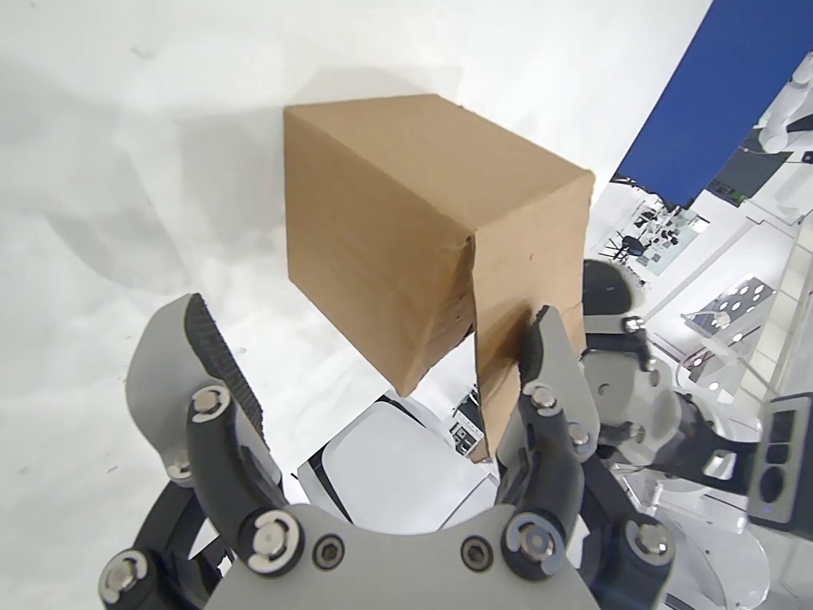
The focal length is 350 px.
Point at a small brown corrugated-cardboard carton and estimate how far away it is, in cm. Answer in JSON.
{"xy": [432, 224], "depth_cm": 8.8}
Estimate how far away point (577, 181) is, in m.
0.110
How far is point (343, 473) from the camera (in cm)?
49.9
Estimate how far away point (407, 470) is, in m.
0.492
